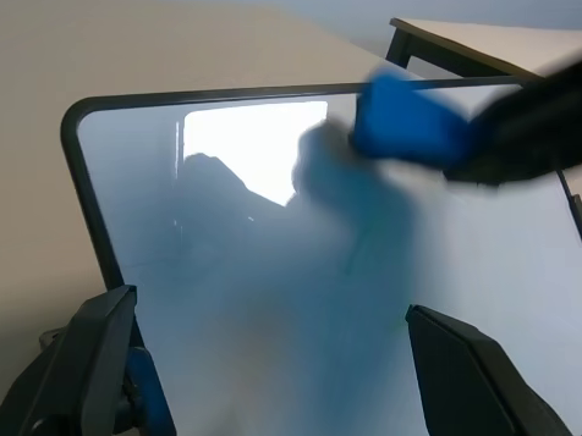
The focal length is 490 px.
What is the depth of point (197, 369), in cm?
11.1
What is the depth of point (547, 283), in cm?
17.9
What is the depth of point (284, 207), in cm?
13.1
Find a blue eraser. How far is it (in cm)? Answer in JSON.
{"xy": [401, 125], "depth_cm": 13.6}
